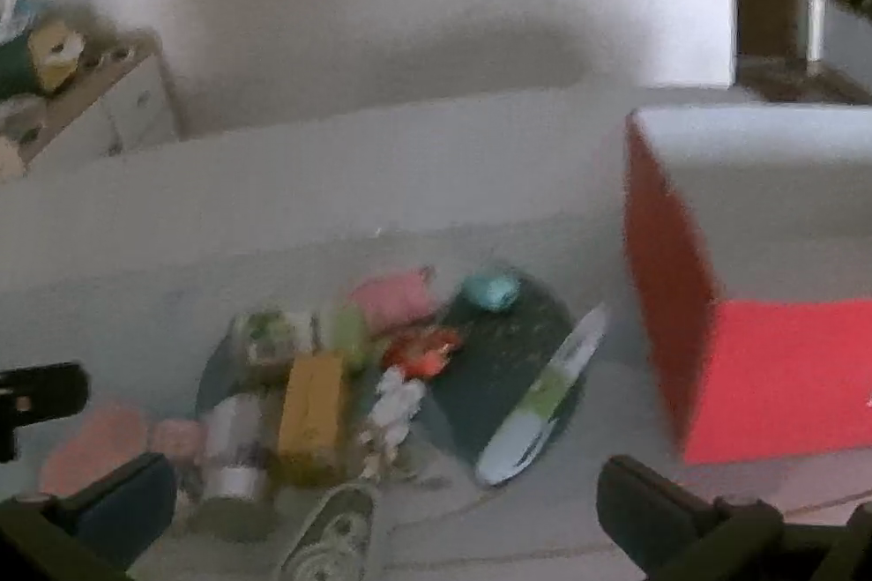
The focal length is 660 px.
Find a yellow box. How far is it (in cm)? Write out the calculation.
Position in the image: (312, 420)
Edge pixels: (281, 419), (344, 420)
Size in the image = sqrt((344 - 281)^2 + (420 - 419)^2) = 63 px
Physical size: about 3.0 cm
Distance from the camera = focal length * physical size / size in the image = 660 * 3.0 / 63 = 31.4 cm
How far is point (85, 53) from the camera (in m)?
1.107
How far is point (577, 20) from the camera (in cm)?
113.9
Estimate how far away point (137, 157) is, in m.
0.694
